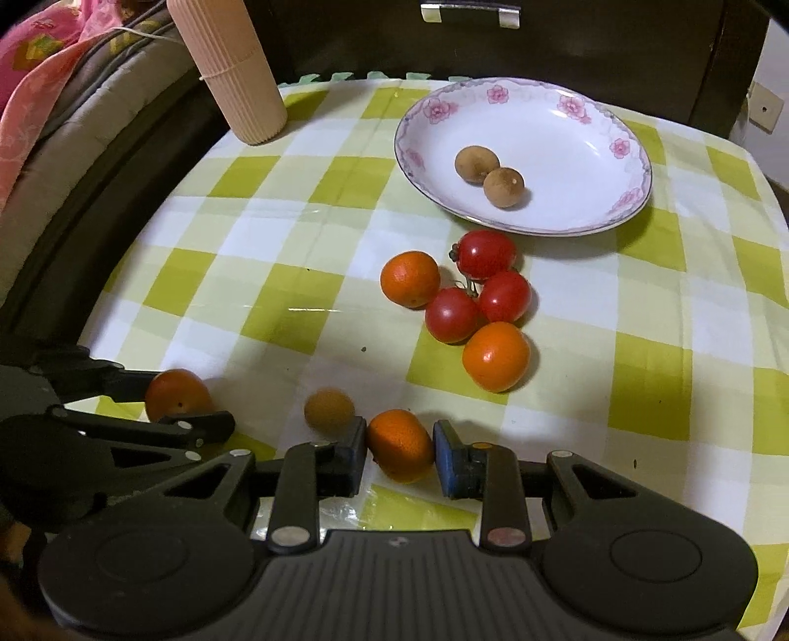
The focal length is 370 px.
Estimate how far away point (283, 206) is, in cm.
26.1
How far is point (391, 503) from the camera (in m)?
0.170
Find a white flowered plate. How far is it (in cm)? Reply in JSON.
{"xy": [585, 167], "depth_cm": 22.3}
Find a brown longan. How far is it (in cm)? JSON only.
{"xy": [475, 161], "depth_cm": 21.3}
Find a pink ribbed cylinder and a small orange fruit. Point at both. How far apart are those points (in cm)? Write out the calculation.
Pink ribbed cylinder: pixel (242, 65), depth ~ 22.1 cm
Small orange fruit: pixel (398, 442), depth ~ 12.5 cm
Gap in the image plane ~ 29.4 cm
Depth gap = 22.1 - 12.5 = 9.6 cm
Straight-line distance = sqrt(gap in the image plane**2 + depth gap**2) = sqrt(29.4**2 + 9.6**2) = 30.9 cm
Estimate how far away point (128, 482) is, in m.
0.089
